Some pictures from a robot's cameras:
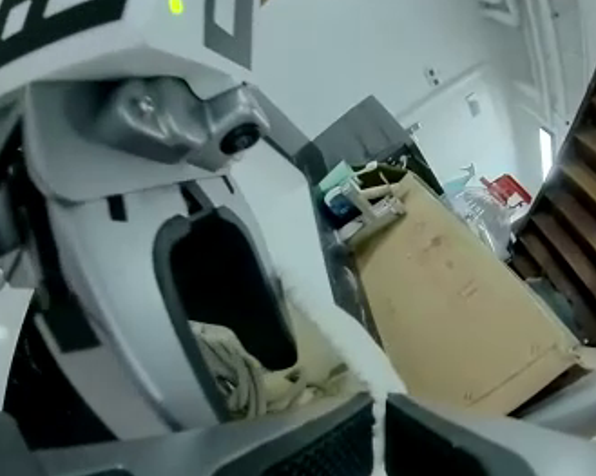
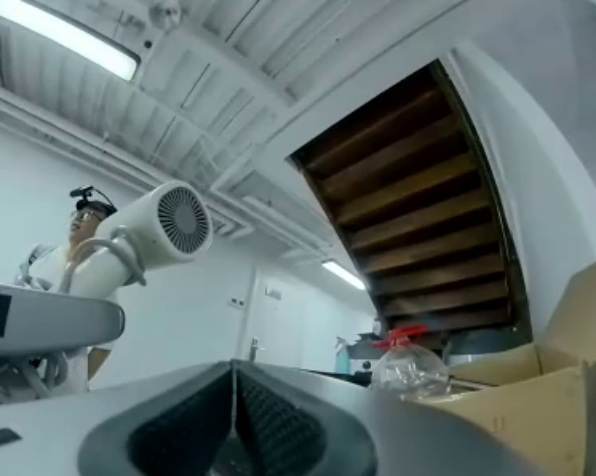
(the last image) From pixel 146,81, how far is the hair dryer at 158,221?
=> 2.13 meters
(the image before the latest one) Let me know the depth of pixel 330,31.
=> 2.03 meters
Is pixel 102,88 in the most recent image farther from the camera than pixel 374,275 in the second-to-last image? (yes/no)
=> yes
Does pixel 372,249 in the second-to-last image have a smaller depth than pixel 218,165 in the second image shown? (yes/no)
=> yes
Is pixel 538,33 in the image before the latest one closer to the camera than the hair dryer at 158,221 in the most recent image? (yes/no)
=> no
